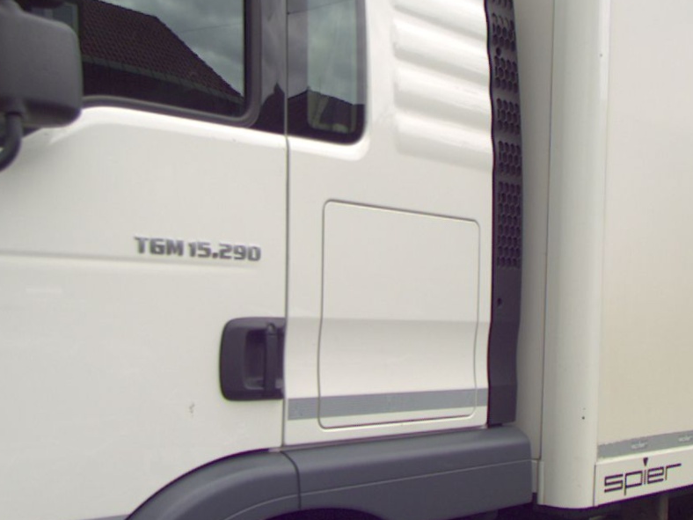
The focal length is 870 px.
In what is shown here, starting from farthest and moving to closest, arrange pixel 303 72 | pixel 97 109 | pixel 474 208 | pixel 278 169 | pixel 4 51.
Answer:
pixel 474 208, pixel 303 72, pixel 278 169, pixel 97 109, pixel 4 51

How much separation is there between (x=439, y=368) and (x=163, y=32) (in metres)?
1.14

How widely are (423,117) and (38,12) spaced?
3.57ft

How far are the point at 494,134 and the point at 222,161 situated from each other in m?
1.06

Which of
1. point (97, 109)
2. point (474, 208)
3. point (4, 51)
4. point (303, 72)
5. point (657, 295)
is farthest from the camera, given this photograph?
point (657, 295)

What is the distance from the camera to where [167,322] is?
175 centimetres

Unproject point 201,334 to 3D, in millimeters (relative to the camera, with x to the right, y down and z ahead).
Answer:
(-297, 149, 1785)

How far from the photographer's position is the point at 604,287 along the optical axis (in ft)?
9.07

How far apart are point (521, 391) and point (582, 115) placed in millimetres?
833

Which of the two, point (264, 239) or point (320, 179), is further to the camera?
point (320, 179)

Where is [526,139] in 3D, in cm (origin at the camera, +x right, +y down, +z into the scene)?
(54, -35, 269)

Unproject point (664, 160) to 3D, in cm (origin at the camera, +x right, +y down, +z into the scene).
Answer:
(106, -31, 300)

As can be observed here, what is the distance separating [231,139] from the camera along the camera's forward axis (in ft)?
6.06

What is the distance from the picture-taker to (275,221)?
2.07 m

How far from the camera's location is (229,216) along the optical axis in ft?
6.15

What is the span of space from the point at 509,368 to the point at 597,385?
282 mm

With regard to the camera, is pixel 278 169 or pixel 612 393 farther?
pixel 612 393

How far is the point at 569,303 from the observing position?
8.92ft

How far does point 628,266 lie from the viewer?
2839mm

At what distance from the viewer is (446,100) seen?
2.49 metres

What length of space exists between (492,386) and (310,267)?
73cm

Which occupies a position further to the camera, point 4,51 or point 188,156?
point 188,156

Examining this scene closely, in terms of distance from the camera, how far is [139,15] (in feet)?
5.26
